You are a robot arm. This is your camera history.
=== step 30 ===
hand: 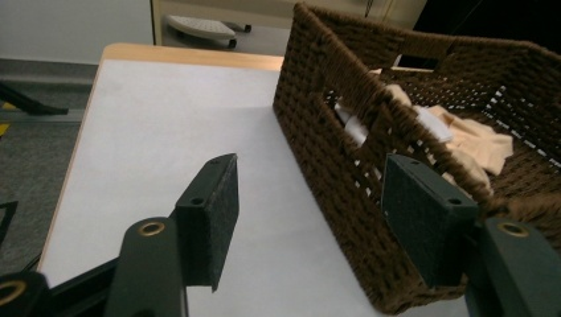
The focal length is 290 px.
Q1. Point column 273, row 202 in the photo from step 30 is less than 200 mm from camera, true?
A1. Nope.

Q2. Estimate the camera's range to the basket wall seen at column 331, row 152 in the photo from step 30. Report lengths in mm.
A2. About 237 mm.

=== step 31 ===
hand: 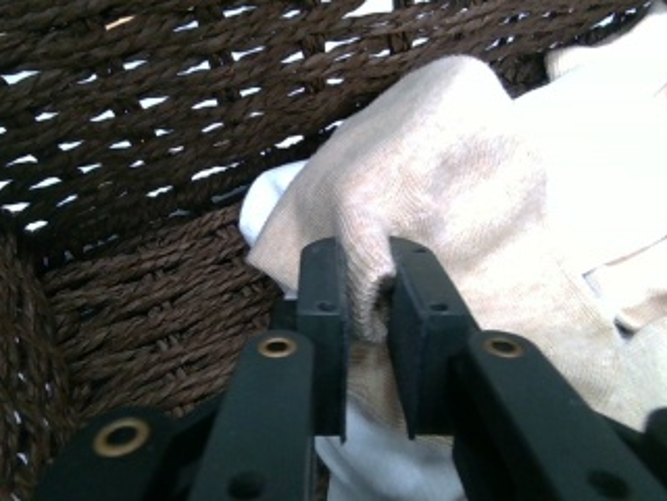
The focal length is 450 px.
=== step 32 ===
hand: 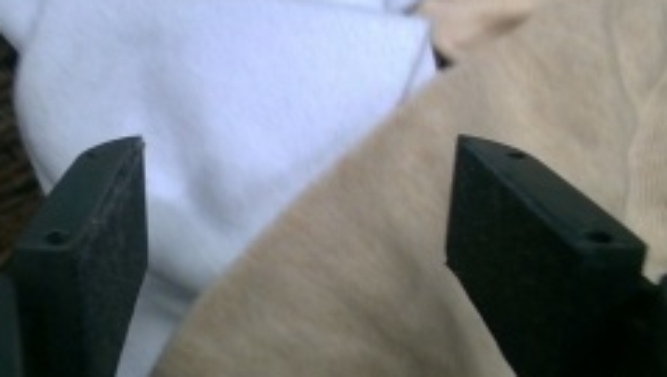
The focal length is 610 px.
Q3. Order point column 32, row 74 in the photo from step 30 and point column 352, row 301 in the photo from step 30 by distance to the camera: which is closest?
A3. Point column 352, row 301 in the photo from step 30.

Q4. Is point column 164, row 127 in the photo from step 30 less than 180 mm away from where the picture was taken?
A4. Nope.

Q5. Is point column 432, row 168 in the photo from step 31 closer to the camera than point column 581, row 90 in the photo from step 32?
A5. Yep.

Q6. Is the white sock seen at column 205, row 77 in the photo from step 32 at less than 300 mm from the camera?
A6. Yep.

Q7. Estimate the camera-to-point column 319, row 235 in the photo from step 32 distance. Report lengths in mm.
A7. About 115 mm.

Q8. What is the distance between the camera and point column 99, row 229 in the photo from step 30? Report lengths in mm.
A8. About 208 mm.

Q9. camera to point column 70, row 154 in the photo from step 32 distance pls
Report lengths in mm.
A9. About 121 mm.

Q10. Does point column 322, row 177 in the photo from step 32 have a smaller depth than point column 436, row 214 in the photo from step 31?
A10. Nope.

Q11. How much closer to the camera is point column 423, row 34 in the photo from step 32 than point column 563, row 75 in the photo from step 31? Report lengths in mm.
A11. 39 mm.

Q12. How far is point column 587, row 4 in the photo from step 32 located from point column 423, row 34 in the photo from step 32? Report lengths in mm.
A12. About 47 mm.

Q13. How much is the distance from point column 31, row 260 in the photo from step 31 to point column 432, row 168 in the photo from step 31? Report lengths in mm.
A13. About 128 mm.

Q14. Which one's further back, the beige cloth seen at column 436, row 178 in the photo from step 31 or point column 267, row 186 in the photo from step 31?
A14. Point column 267, row 186 in the photo from step 31.

